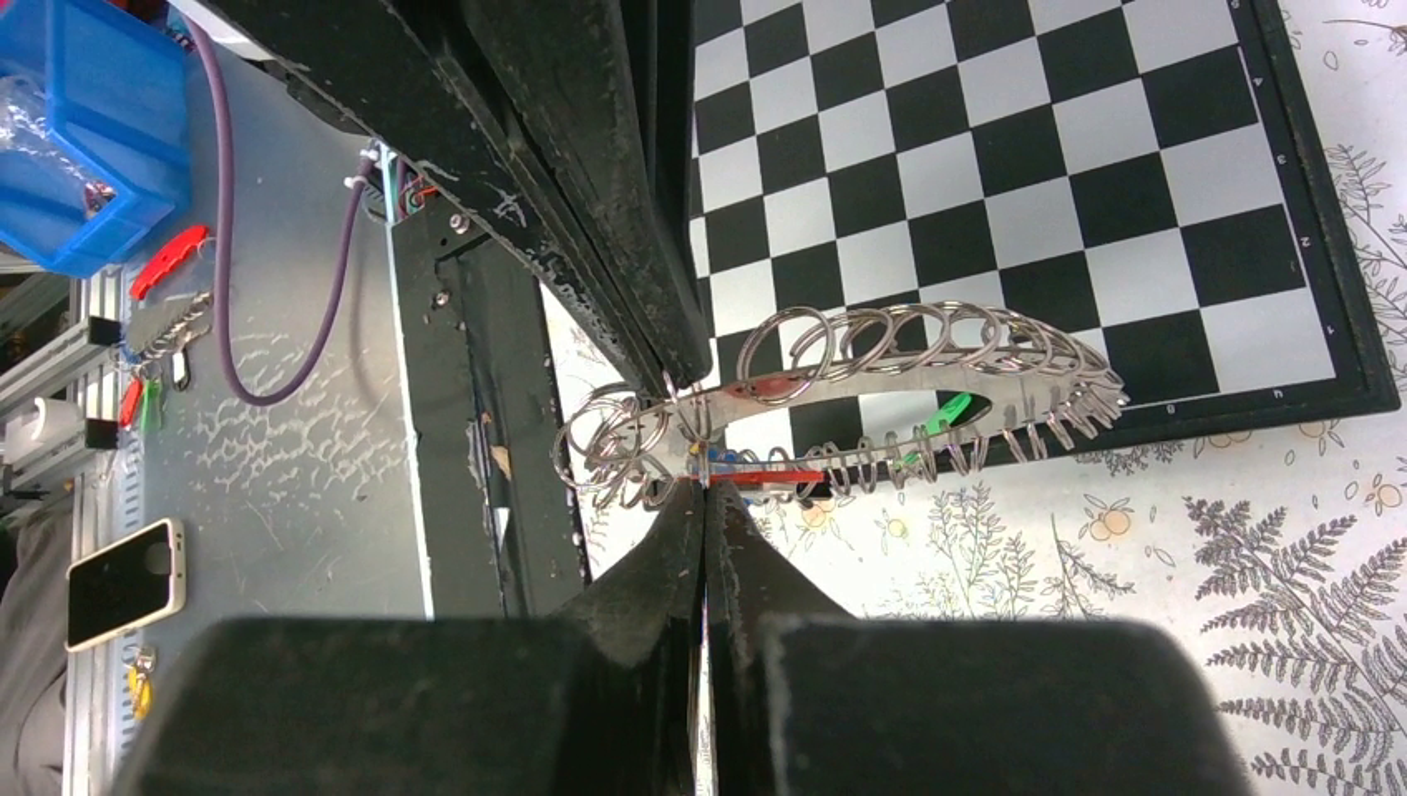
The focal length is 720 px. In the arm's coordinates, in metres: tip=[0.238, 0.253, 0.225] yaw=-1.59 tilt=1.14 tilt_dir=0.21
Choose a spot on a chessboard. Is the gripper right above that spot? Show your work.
Chessboard: pixel (1042, 158)
Spot straight below the gripper: (915, 529)
Offset right in the picture ≈ 0.071 m
Offset up in the picture ≈ 0.162 m
Picture right, in the arm's axes = (cos(yaw), sin(yaw)) = (cos(-1.59), sin(-1.59)) = (-0.019, -1.000)
Picture up, in the arm's axes = (-sin(yaw), cos(yaw)) = (1.000, -0.019)
Move = offset right × picture right + offset up × picture up = 0.071 × (-0.019, -1.000) + 0.162 × (1.000, -0.019) = (0.161, -0.074) m
Target = tip + move = (0.238, 0.253) + (0.161, -0.074) = (0.399, 0.179) m
Distance to move = √(0.161² + (-0.074)²) = 0.177 m
Lined up (within 0.02 m)? 0.177 ≥ 0.02, so no
